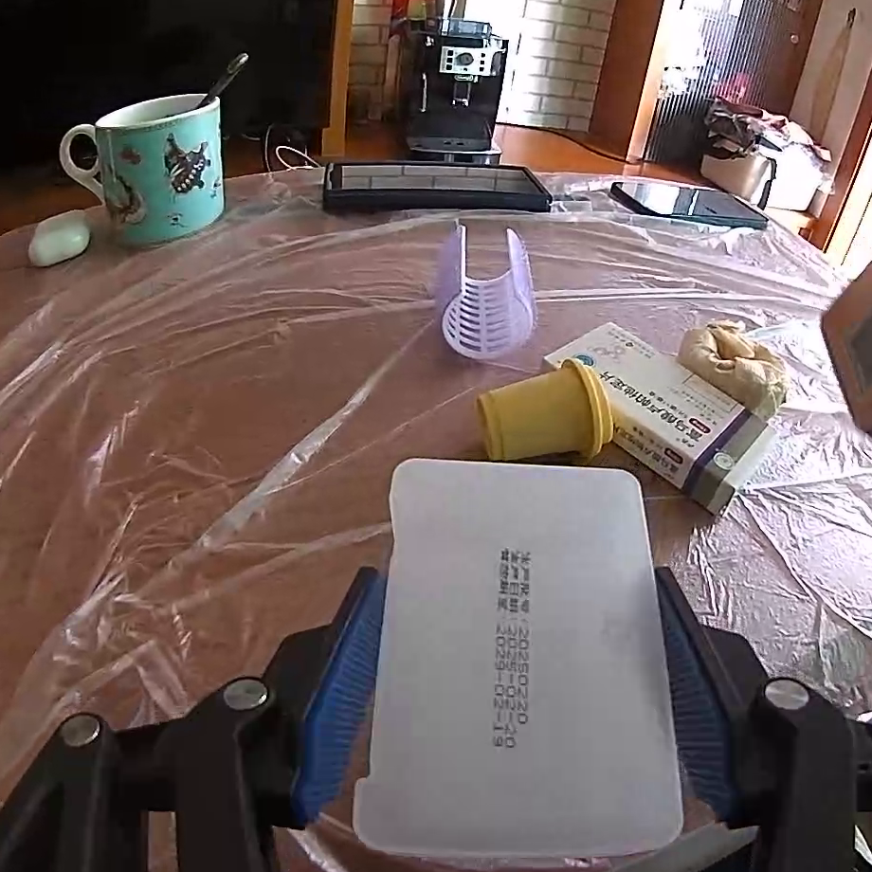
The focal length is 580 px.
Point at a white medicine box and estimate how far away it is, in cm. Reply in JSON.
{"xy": [668, 416], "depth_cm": 22.1}
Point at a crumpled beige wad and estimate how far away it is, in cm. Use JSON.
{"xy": [735, 363], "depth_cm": 24.3}
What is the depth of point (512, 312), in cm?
23.5
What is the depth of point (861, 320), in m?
0.13
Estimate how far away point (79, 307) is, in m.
0.24
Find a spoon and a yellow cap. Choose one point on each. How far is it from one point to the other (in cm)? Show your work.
Spoon: at (227, 77), depth ≈ 26.1 cm
Yellow cap: at (548, 421), depth ≈ 20.0 cm
Difference across the image ≈ 27.3 cm
Depth difference = 26.1 − 20.0 = 6.1 cm
Straight-line distance = √(difference across the image² + depth difference²) = √(27.3² + 6.1²) = 28.0 cm
